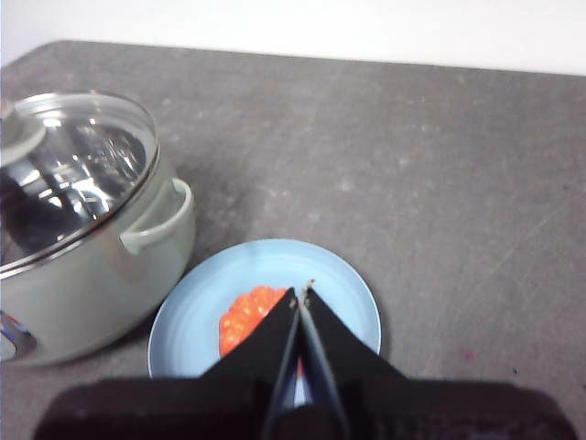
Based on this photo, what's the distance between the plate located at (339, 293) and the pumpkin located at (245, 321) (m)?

Somewhere around 0.109 m.

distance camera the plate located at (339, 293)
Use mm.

Somewhere near 401 mm.

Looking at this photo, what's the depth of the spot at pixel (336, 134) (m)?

0.597 m.

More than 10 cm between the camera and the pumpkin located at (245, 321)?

Yes.

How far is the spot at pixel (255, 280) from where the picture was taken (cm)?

I'd say 42.5 cm.

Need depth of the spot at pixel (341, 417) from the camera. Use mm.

Estimated at 72 mm.

